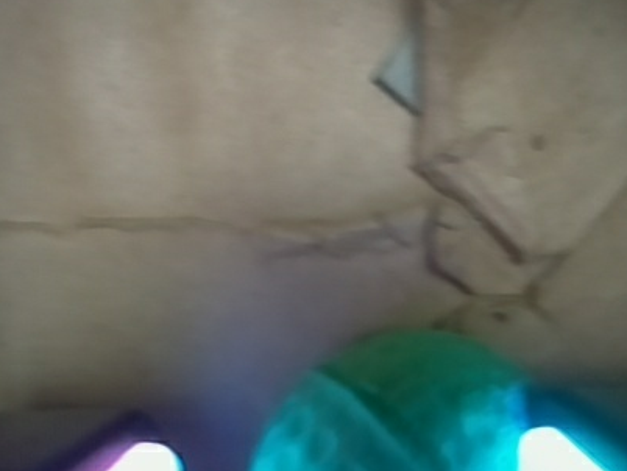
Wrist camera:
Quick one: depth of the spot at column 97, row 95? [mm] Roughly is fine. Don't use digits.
Seventy millimetres

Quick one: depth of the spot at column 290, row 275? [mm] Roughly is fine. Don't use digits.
Seventy-three millimetres

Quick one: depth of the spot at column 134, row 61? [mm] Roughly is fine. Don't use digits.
Seventy millimetres

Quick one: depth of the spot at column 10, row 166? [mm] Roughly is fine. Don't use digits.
Seventy millimetres

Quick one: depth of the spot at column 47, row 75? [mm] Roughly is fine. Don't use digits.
Seventy millimetres

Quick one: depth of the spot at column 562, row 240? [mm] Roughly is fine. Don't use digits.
Seventy-three millimetres

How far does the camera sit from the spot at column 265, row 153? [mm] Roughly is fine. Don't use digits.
Seventy-one millimetres

